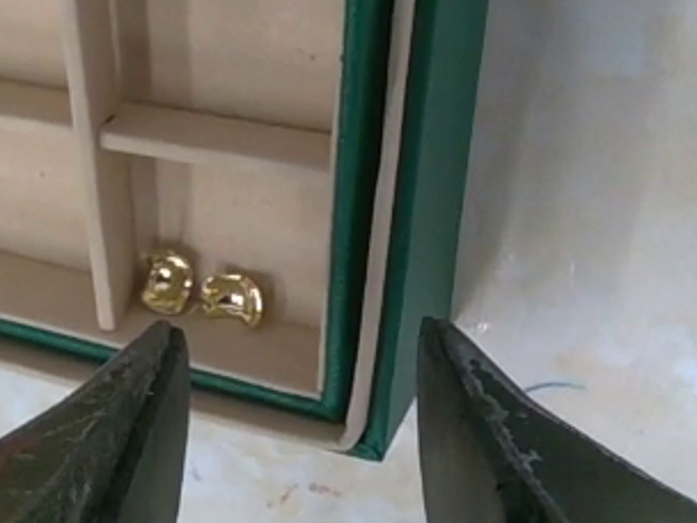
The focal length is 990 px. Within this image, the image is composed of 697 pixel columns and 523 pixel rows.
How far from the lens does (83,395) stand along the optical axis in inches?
4.35

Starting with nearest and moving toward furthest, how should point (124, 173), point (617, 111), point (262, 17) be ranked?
point (262, 17) → point (124, 173) → point (617, 111)

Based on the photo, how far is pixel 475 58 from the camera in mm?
198

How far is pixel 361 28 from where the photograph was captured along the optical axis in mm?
143

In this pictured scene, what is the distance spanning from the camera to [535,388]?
0.230 m

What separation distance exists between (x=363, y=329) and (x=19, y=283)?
76 millimetres

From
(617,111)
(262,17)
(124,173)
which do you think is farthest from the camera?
(617,111)

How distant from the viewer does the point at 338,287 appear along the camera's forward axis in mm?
165

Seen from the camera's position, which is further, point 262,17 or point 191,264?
point 191,264

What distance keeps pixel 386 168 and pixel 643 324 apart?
9.0cm

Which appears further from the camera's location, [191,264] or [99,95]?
[191,264]

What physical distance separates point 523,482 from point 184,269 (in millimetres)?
117

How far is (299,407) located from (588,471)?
0.094 meters

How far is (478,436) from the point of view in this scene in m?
0.099

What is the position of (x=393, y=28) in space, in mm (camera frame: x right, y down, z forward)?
(7, -35, 146)

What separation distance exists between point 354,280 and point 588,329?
0.078m

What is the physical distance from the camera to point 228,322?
0.192 m

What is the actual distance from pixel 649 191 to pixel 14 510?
16.1 centimetres

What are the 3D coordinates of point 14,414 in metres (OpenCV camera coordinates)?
(-0.093, 0.042, 0.277)

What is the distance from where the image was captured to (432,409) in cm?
12.5

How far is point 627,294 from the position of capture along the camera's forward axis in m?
0.216

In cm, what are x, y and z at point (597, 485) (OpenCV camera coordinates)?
(2.2, 1.9, 8.7)

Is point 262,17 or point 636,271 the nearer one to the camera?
point 262,17
